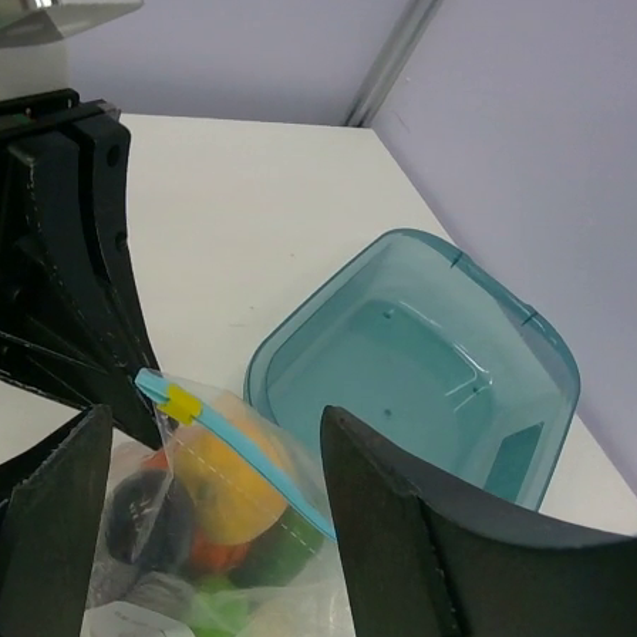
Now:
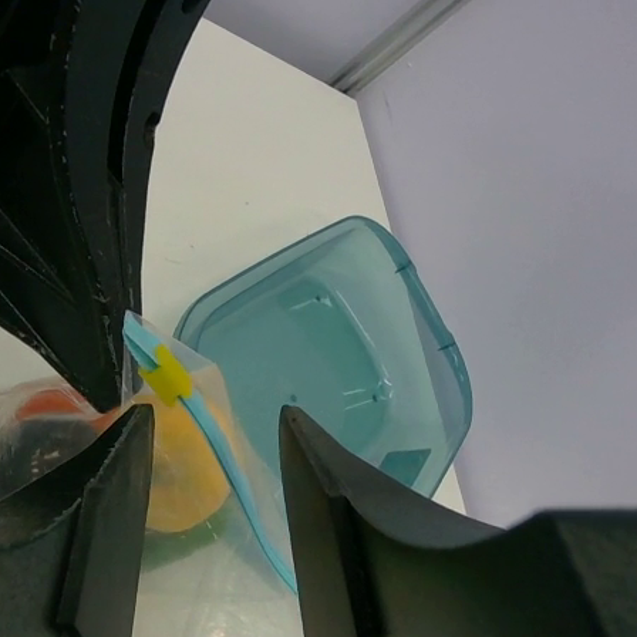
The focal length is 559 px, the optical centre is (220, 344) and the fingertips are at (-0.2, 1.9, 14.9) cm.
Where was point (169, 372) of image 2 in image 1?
[178, 400]
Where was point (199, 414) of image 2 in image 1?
[220, 429]
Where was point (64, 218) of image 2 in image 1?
[76, 318]
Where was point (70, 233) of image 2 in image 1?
[84, 327]
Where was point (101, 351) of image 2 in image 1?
[136, 403]
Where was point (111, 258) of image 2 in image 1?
[119, 335]
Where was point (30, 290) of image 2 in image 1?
[82, 376]
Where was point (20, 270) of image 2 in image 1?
[68, 363]
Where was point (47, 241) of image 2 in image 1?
[79, 333]
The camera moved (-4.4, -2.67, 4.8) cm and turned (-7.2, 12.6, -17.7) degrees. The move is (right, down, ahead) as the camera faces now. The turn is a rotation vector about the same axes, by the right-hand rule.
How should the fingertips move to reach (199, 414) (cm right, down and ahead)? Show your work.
Match in image 1: (220, 429)
Lens distortion: small
With the camera's turn undone = (220, 429) rotated by (7.2, -12.6, 17.7) degrees = (82, 337)
Shift in x = 82 - 199 = -117 px
Pixels from centre = 82 - 220 = -138 px
Depth = (focal length * move right - pixels from centre * move ahead) / shift = (559 * (-4.4) - (-138) * 4.8) / (-117) = (-2459.6 - (-662.4)) / (-117) = -1797.2 / (-117) = 15.4 cm
Right of the camera = (x - centre x) * depth / focal length = (199 - 220) * 15.4 / 559 = -0.6 cm
Down from the camera = (y - centre y) * depth / focal length = (414 - 344) * 15.4 / 559 = 1.9 cm
From the fingertips = (right, down, depth) - fingertips = (-0.6, 1.9, 15.4) - (-0.2, 1.9, 14.9) = (-0.4, 0.0, 0.5) cm
If I closed now, would that point be between the fingertips? yes
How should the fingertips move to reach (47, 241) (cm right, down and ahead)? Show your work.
Match in image 1: (79, 333)
Lens distortion: small
With the camera's turn undone = (79, 333) rotated by (7.2, -12.6, 17.7) degrees = (-41, 192)
Shift in x = -41 - 47 = -88 px
Pixels from centre = -41 - 220 = -261 px
Depth = (focal length * move right - pixels from centre * move ahead) / shift = (559 * (-4.4) - (-261) * 4.8) / (-88) = (-2459.6 - (-1252.8)) / (-88) = -1206.8 / (-88) = 13.7 cm
Right of the camera = (x - centre x) * depth / focal length = (47 - 220) * 13.7 / 559 = -4.2 cm
Down from the camera = (y - centre y) * depth / focal length = (241 - 344) * 13.7 / 559 = -2.5 cm
From the fingertips = (right, down, depth) - fingertips = (-4.2, -2.5, 13.7) - (-0.2, 1.9, 14.9) = (-4.0, -4.4, -1.2) cm
If I closed now, would that point be between the fingertips? no
